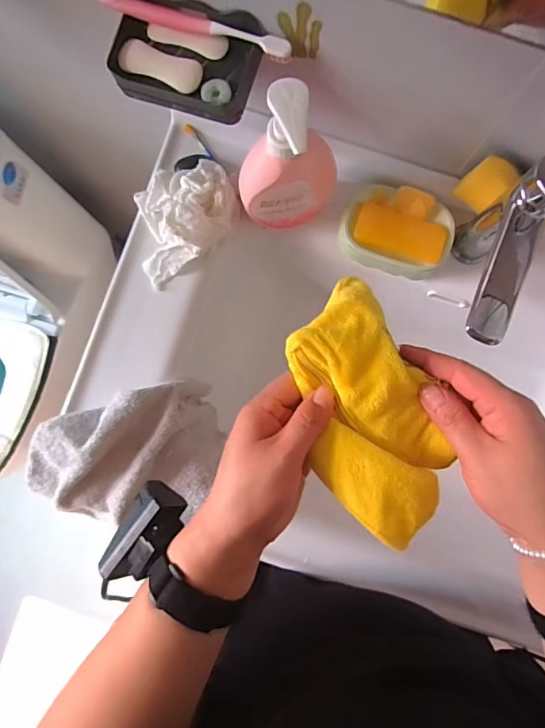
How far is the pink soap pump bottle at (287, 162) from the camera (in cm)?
44.3
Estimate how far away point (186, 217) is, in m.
0.487
